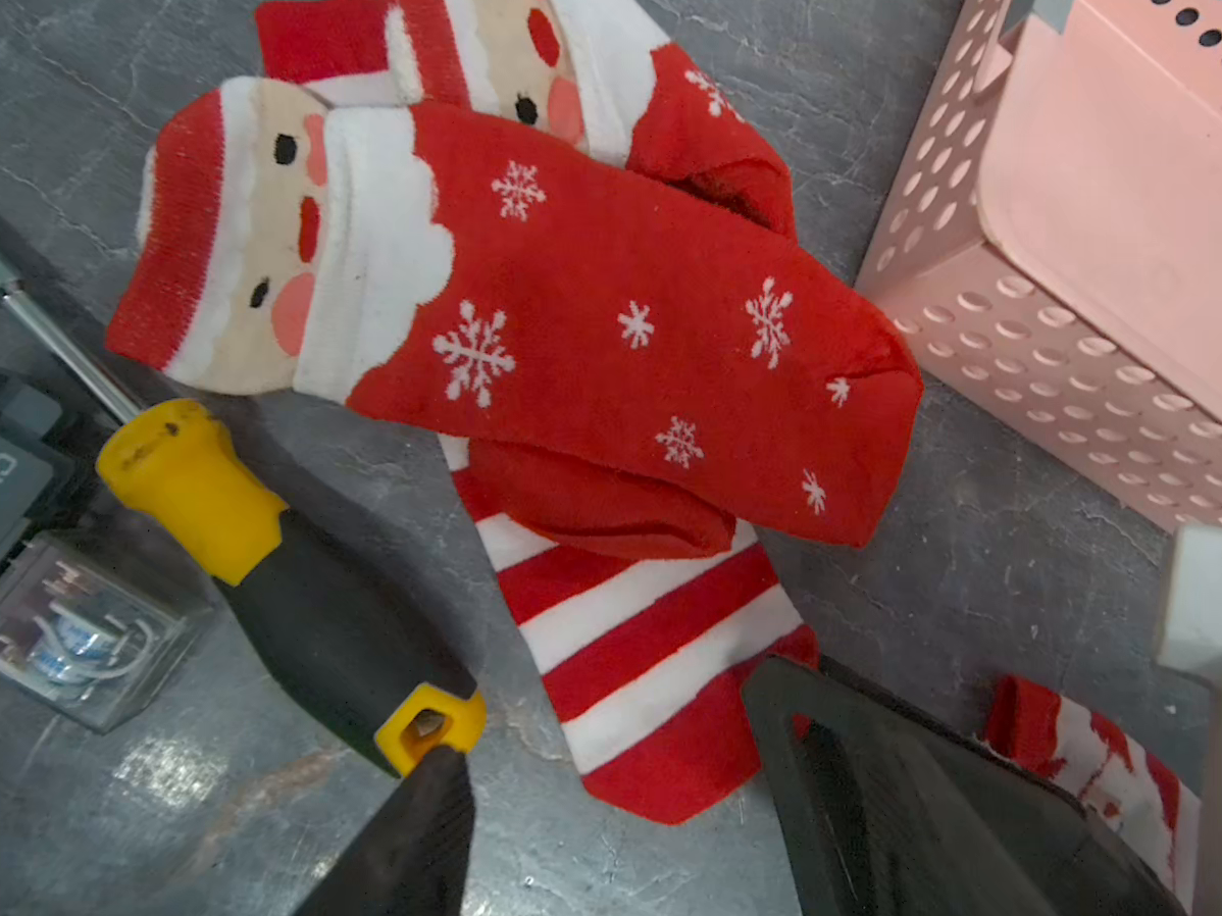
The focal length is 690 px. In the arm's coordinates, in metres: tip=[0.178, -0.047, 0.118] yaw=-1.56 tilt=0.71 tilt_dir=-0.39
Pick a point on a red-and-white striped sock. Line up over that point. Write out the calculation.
Red-and-white striped sock: pixel (650, 638)
Spot straight below the gripper: (547, 661)
Error right in the picture ≈ 0.030 m
Error up in the picture ≈ 0.005 m
Picture right, in the arm's axes = (cos(yaw), sin(yaw)) = (cos(-1.56), sin(-1.56)) = (0.011, -1.000)
Picture up, in the arm's axes = (-sin(yaw), cos(yaw)) = (1.000, 0.011)
Move = error right × picture right + error up × picture up = 0.030 × (0.011, -1.000) + 0.005 × (1.000, 0.011) = (0.005, -0.030) m
Goal = tip + move = (0.178, -0.047) + (0.005, -0.030) = (0.183, -0.077) m
Distance to move = √(0.005² + (-0.030)²) = 0.030 m
Lined up already (within 0.02 m)? 0.030 ≥ 0.02, so no
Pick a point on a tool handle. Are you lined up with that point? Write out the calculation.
Tool handle: pixel (358, 655)
Spot straight below the gripper: (547, 661)
Error right in the picture ≈ -0.048 m
Error up in the picture ≈ 0.008 m
Picture right, in the arm's axes = (cos(yaw), sin(yaw)) = (cos(-1.56), sin(-1.56)) = (0.011, -1.000)
Picture up, in the arm's axes = (-sin(yaw), cos(yaw)) = (1.000, 0.011)
Move = error right × picture right + error up × picture up = -0.048 × (0.011, -1.000) + 0.008 × (1.000, 0.011) = (0.007, 0.048) m
Goal = tip + move = (0.178, -0.047) + (0.007, 0.048) = (0.185, 0.001) m
Distance to move = √(0.007² + 0.048²) = 0.049 m
Lined up (within 0.02 m)? 0.049 ≥ 0.02, so no
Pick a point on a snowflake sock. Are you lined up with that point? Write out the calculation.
Snowflake sock: pixel (473, 306)
Spot straight below the gripper: (547, 661)
Error right in the picture ≈ -0.025 m
Error up in the picture ≈ 0.087 m
Picture right, in the arm's axes = (cos(yaw), sin(yaw)) = (cos(-1.56), sin(-1.56)) = (0.011, -1.000)
Picture up, in the arm's axes = (-sin(yaw), cos(yaw)) = (1.000, 0.011)
Move = error right × picture right + error up × picture up = -0.025 × (0.011, -1.000) + 0.087 × (1.000, 0.011) = (0.087, 0.026) m
Goal = tip + move = (0.178, -0.047) + (0.087, 0.026) = (0.265, -0.021) m
Distance to move = √(0.087² + 0.026²) = 0.091 m
Lined up (within 0.02 m)? 0.091 ≥ 0.02, so no
